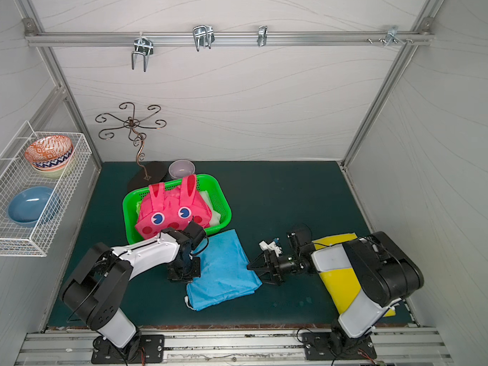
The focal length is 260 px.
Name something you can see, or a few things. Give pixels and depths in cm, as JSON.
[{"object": "blue bowl", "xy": [26, 206], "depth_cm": 67.3}, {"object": "brown metal jewelry stand", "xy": [133, 125], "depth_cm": 92.3}, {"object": "orange patterned bowl", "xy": [47, 153], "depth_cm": 74.7}, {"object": "aluminium base rail", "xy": [41, 350], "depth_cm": 76.4}]
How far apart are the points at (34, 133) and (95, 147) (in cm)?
40.6
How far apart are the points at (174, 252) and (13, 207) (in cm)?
42.3
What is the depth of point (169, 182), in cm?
102.8
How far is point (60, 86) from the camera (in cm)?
92.9
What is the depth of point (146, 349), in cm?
74.9
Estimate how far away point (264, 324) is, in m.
0.797
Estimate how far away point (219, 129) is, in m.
1.145
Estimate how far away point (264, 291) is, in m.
0.856
